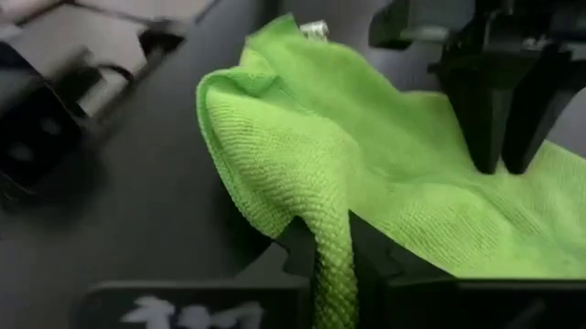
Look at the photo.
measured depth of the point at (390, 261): 64 millimeters
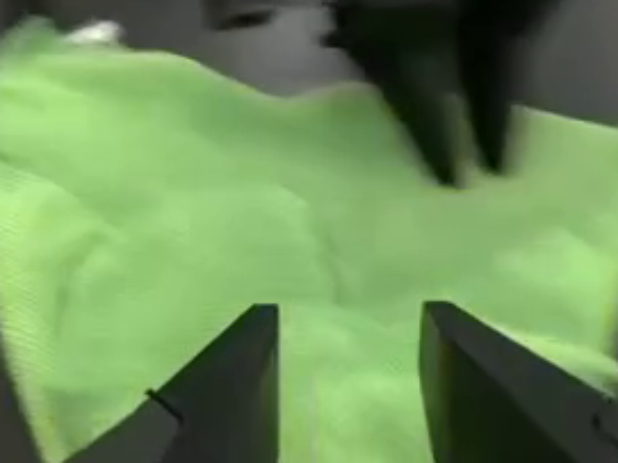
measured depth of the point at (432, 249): 268 millimeters
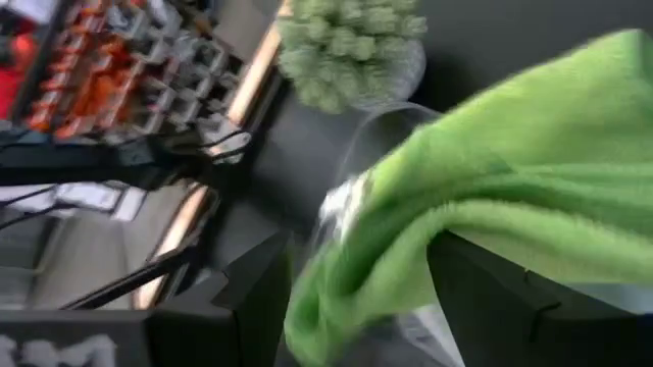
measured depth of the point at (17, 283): 3823 millimeters
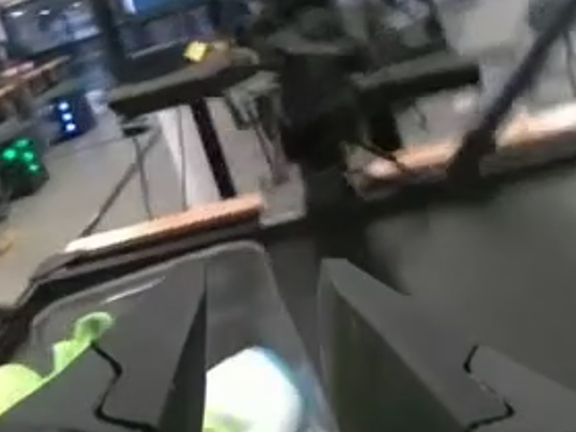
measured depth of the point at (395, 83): 1112 millimeters
